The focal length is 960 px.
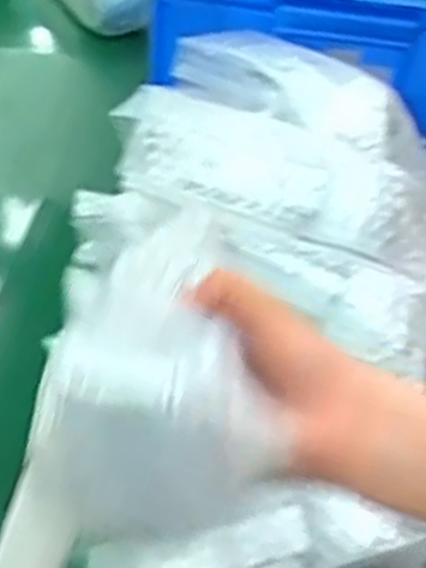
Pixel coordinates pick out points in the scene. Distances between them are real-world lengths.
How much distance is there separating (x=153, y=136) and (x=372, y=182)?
5.69 inches

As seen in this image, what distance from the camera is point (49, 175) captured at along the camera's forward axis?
3.181 feet

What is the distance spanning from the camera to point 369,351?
0.56 m

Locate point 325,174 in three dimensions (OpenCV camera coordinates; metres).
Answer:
(0.073, -0.071, 0.617)

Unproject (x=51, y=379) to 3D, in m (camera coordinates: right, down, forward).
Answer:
(-0.054, 0.031, 0.322)

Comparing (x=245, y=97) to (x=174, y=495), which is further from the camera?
(x=245, y=97)

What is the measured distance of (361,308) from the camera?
57.0cm

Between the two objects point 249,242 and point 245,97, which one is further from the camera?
point 245,97

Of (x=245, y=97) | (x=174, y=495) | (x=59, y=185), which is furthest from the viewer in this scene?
(x=59, y=185)

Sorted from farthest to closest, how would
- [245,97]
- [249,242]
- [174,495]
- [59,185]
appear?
[59,185] > [245,97] > [249,242] > [174,495]

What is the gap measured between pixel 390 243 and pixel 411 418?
0.23 metres

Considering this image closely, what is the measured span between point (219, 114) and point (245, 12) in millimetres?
186

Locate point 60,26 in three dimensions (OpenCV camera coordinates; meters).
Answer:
(-0.168, -0.284, 1.043)

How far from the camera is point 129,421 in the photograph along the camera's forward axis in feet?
1.03

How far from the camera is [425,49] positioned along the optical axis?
0.77 meters

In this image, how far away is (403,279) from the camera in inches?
23.11

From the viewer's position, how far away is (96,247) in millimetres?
727

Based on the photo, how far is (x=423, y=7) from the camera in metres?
0.75

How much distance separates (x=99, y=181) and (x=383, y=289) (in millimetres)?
464

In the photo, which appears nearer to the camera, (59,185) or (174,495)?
(174,495)

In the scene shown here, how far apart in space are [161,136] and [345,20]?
0.23 meters

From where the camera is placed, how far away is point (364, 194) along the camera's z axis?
1.973 feet

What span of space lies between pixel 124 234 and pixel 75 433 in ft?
1.19
